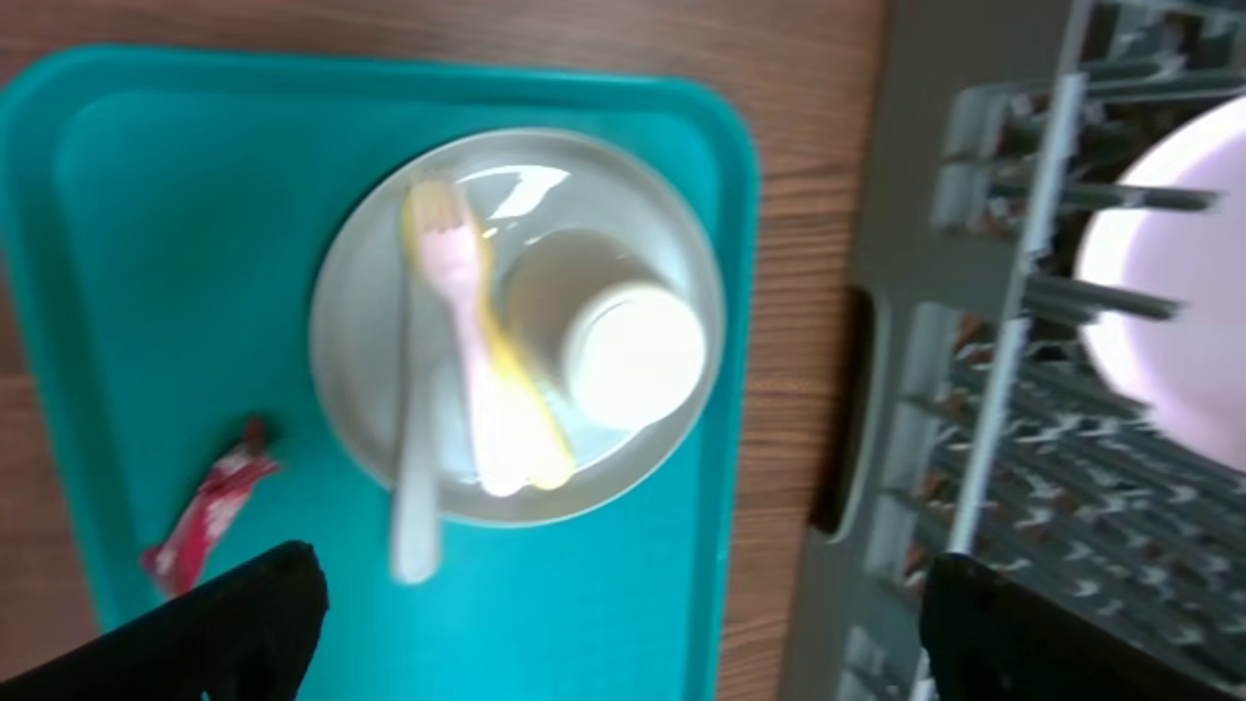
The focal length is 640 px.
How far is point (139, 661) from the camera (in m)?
0.060
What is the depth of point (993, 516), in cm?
43.1
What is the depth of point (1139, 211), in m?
0.331
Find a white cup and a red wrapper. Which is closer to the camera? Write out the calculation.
White cup: pixel (608, 332), depth ≈ 22.2 cm
Red wrapper: pixel (176, 561), depth ≈ 27.6 cm
Comparison: 22.2 < 27.6
Closer to the camera: white cup
